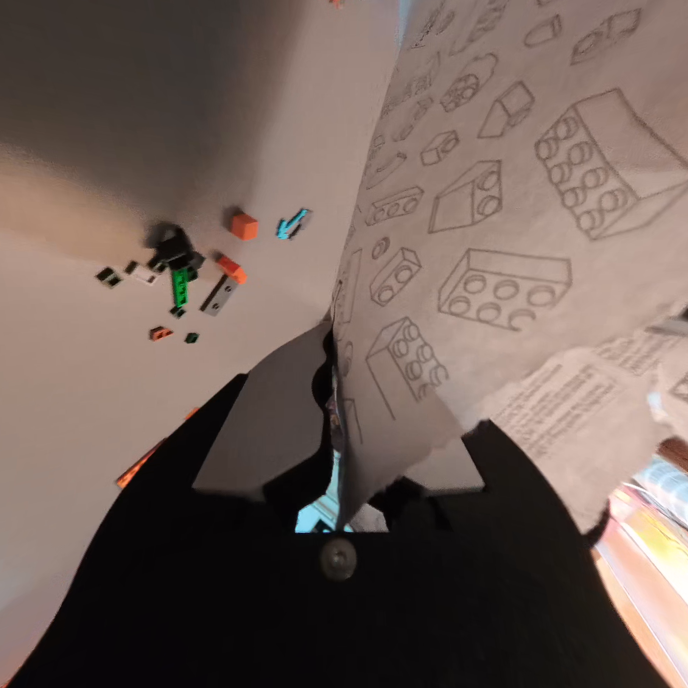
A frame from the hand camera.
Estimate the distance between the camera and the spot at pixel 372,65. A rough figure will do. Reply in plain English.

The camera depth at the spot at pixel 372,65 is 23 cm.

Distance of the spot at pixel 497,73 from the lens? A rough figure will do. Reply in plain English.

The spot at pixel 497,73 sits 7 cm from the camera.

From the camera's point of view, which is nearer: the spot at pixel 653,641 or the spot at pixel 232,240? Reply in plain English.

In the depth comparison of the spot at pixel 653,641 and the spot at pixel 232,240, the closer one is the spot at pixel 232,240.

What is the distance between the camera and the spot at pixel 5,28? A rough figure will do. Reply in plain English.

The spot at pixel 5,28 appears at a camera distance of 8 cm.

